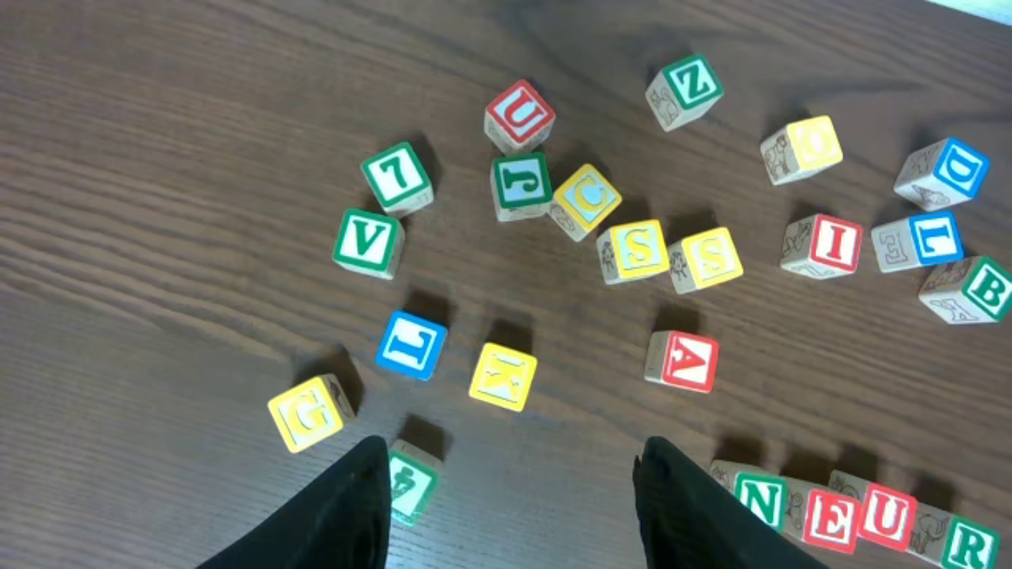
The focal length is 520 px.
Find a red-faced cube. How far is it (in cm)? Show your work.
Position in the image: (517, 113)
Edges: (493, 142), (542, 99)
Apparent span = √((542 − 493)² + (142 − 99)²) = 65 px
Physical span ≈ 3.8 cm
Distance from the camera = focal length × physical span ÷ apparent span = 520 × 3.8 ÷ 65 = 30.4 cm
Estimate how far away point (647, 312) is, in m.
0.316
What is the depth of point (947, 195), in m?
0.317
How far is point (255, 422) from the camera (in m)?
0.289
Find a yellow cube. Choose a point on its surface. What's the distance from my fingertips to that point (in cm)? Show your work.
Where the fingertips would meet: at (504, 466), depth ≈ 9.5 cm
Yellow cube: at (503, 372), depth ≈ 27.4 cm
Ahead = object depth − fingertip depth = 27.4 − 9.5 = 17.9 cm
Right of the fingertips ≈ -0.2 cm
Down from the fingertips ≈ 1.3 cm
Straight-line distance = √(ahead² + right² + down²) = √(17.9² + (-0.2)² + 1.3²) = 17.9 cm
